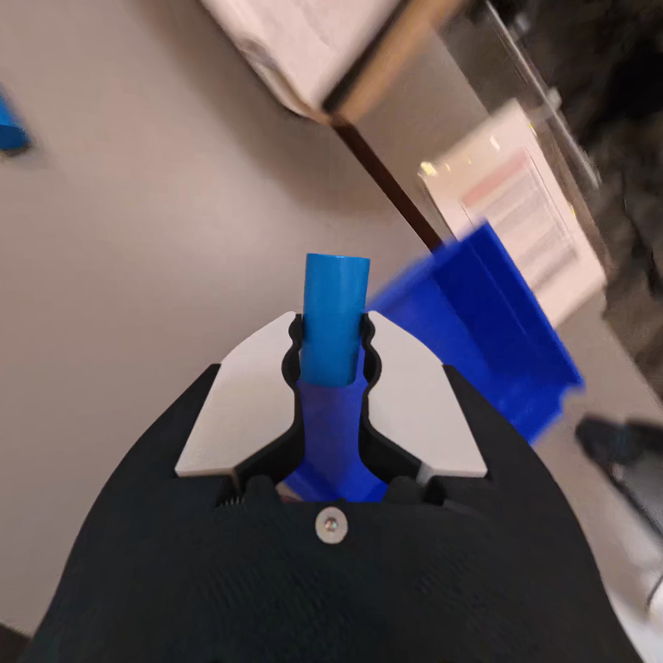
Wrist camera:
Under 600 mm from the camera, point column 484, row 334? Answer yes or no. yes
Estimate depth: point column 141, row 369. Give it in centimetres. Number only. 27.7
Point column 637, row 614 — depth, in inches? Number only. 21.1
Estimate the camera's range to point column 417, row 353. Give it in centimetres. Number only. 9.9
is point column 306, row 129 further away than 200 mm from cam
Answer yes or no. yes
